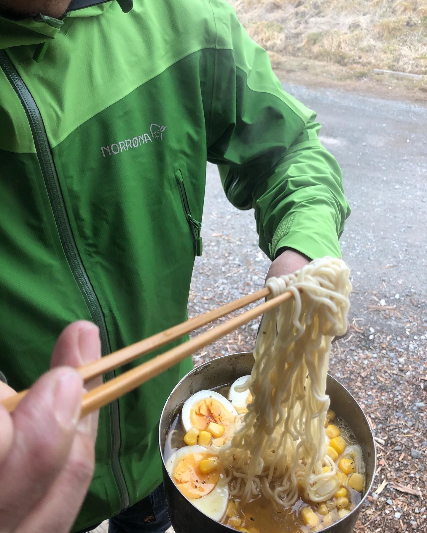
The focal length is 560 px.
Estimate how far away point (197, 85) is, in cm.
40.3
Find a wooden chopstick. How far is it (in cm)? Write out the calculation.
Pixel: (168, 359)
Edges: (81, 407), (291, 293)
Span in pixels = sqrt((291 - 81)**2 + (407 - 293)**2) = 239 px
Actual span ~ 12.1 cm
Distance = focal length * actual span / span in pixels = 560 * 12.1 / 239 = 28.4 cm
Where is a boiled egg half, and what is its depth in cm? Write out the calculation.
Pixel: (200, 481)
Edges: (178, 450), (223, 515)
Span in pixels = sqrt((223 - 178)**2 + (515 - 450)**2) = 79 px
Actual span ~ 5.9 cm
Distance = focal length * actual span / span in pixels = 560 * 5.9 / 79 = 41.8 cm
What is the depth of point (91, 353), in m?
0.29
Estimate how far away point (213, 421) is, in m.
0.46
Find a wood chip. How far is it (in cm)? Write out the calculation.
Pixel: (405, 489)
Edges: (388, 483), (421, 494)
Span in pixels = sqrt((421 - 388)**2 + (494 - 483)**2) = 35 px
Actual span ~ 4.0 cm
Distance = focal length * actual span / span in pixels = 560 * 4.0 / 35 = 64.0 cm
